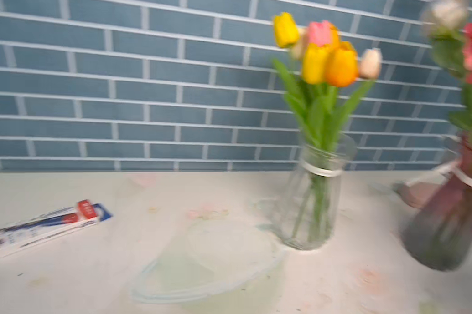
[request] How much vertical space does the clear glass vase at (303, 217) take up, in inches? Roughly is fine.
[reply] 6 inches
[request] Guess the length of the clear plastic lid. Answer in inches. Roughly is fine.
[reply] 9 inches
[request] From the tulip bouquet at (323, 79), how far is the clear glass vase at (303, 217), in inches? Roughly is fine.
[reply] 8 inches
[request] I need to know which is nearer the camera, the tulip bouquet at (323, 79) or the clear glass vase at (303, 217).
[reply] The tulip bouquet
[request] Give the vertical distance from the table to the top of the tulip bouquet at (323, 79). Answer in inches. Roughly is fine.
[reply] 12 inches
